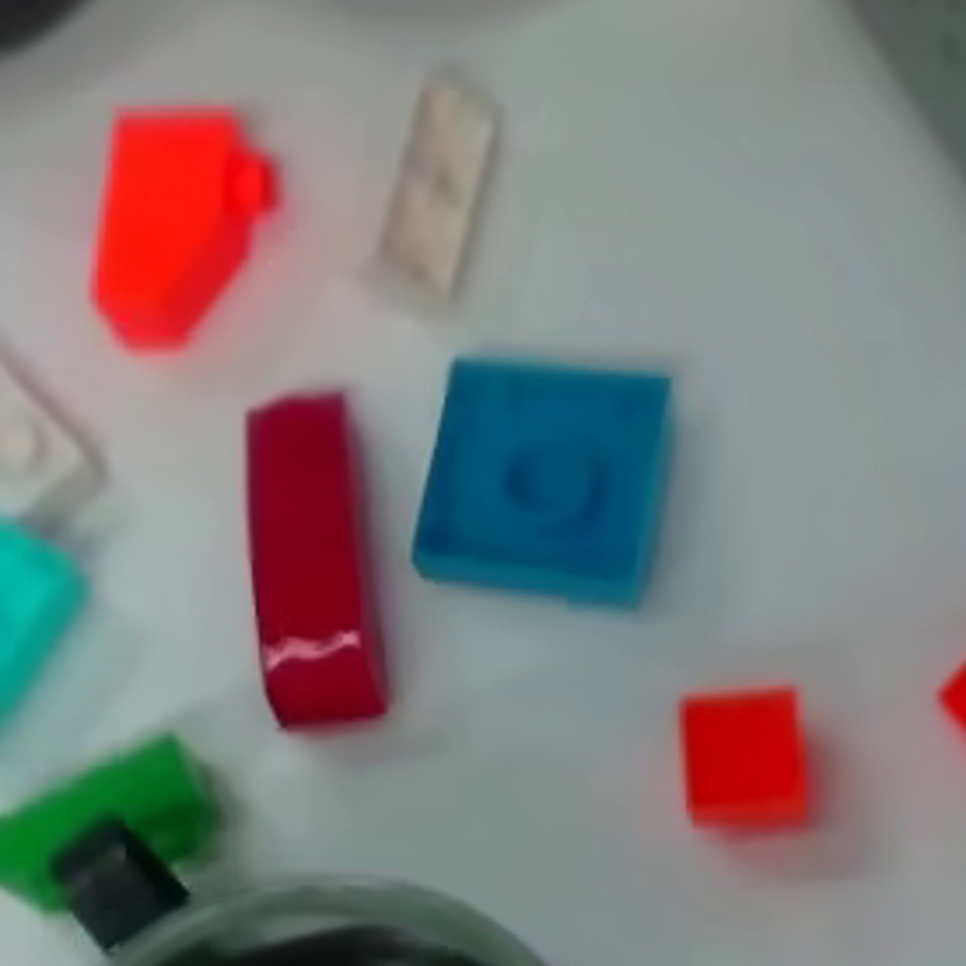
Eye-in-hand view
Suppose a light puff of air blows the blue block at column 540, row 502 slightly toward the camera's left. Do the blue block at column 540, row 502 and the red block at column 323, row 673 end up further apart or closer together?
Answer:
closer together
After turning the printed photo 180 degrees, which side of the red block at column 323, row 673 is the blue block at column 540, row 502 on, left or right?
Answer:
left
